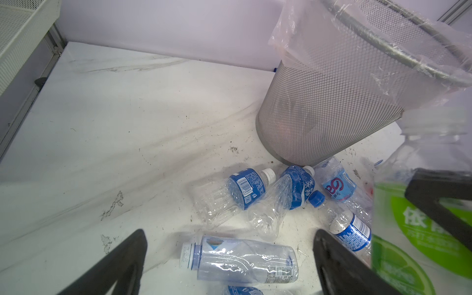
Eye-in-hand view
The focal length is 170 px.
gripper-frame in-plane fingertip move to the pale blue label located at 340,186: right by 24.0 cm; down by 15.0 cm
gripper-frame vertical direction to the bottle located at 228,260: down
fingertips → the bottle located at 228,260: 19.4 cm
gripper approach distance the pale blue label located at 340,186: 22.1 cm
